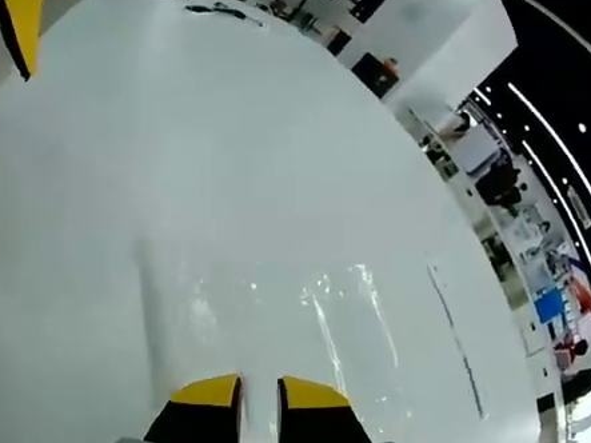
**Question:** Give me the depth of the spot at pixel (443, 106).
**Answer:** It's roughly 218.7 cm from the lens.

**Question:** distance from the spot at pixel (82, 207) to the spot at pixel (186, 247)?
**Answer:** approx 8.4 cm

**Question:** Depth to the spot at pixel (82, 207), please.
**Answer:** The camera is 15.5 cm from the spot at pixel (82, 207).

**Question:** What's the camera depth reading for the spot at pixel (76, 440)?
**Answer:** It's roughly 7.5 cm from the lens.

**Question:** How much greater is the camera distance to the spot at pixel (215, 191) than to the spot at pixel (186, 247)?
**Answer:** Around 5.0 cm, I think.

